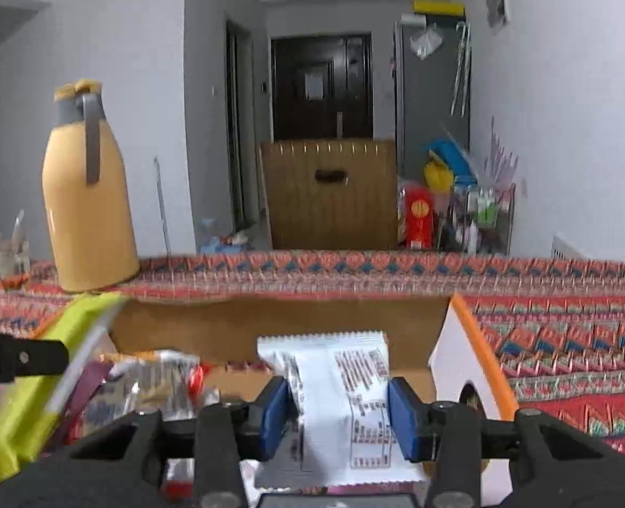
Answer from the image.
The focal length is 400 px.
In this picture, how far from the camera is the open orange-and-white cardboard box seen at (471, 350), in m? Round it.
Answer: 0.24
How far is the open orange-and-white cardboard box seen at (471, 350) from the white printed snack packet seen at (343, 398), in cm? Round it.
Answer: 14
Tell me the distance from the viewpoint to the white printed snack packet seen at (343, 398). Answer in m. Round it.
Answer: 0.13
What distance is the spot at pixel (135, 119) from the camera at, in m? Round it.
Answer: 2.65
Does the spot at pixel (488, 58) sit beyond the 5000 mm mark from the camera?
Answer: No.
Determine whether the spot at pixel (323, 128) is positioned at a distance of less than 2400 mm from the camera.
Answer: No.
